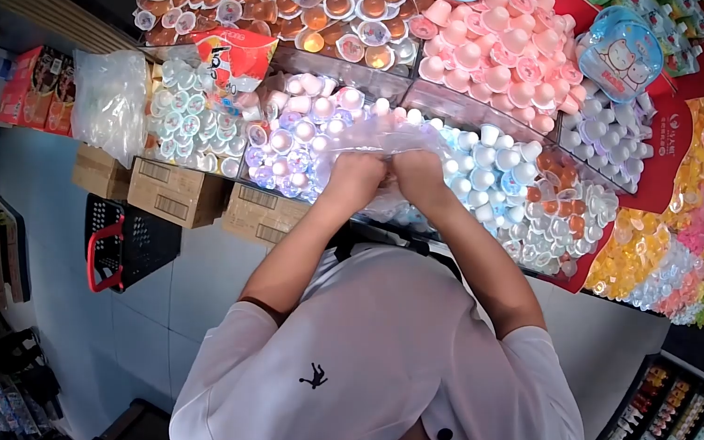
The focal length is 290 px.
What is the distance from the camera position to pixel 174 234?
145.1 cm

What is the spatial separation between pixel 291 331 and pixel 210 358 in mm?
98

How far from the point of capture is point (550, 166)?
48.3cm

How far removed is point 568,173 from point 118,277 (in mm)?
1537

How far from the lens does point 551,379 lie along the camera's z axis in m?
0.23

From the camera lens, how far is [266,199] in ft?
3.28

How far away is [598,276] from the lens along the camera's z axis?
0.58 metres

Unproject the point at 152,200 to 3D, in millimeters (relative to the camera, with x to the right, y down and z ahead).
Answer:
(-710, -66, 844)

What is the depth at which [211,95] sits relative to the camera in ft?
1.51

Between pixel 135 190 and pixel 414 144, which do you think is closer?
pixel 414 144

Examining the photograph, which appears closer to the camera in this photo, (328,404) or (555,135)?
(328,404)

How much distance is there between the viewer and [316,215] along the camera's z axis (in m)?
0.45

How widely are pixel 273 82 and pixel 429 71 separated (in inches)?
12.75

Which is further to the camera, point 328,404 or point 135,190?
point 135,190

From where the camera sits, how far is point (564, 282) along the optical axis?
66.1cm

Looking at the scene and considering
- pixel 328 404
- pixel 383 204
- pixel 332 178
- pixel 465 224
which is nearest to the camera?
pixel 328 404

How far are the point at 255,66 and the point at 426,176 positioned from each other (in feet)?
1.07

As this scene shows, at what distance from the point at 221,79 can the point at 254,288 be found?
35.9 centimetres

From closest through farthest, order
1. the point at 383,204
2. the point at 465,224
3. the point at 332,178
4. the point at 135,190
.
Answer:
the point at 465,224 → the point at 332,178 → the point at 383,204 → the point at 135,190

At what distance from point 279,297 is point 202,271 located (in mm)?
1285

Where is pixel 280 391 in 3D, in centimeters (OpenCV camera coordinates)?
(-6.3, 15.1, 21.4)

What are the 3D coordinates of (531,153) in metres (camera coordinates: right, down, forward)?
(0.350, -0.127, 0.471)

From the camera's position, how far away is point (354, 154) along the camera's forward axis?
1.530 feet
